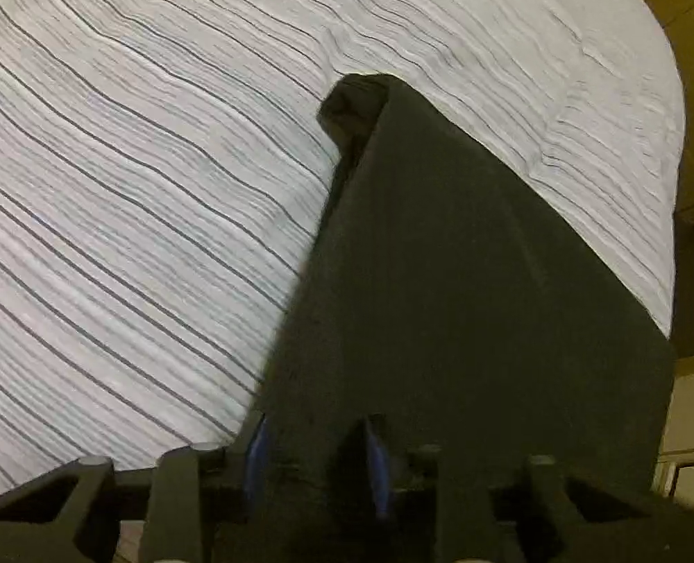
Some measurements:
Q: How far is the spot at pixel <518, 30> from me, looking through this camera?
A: The spot at pixel <518, 30> lies at roughly 0.415 m from the camera.
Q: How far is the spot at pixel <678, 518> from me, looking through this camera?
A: The spot at pixel <678, 518> lies at roughly 0.063 m from the camera.
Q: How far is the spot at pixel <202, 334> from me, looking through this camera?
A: The spot at pixel <202, 334> lies at roughly 0.208 m from the camera.
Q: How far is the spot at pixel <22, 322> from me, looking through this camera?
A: The spot at pixel <22, 322> lies at roughly 0.179 m from the camera.
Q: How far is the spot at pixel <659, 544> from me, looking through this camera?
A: The spot at pixel <659, 544> lies at roughly 0.058 m from the camera.
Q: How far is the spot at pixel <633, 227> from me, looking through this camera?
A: The spot at pixel <633, 227> lies at roughly 0.378 m from the camera.
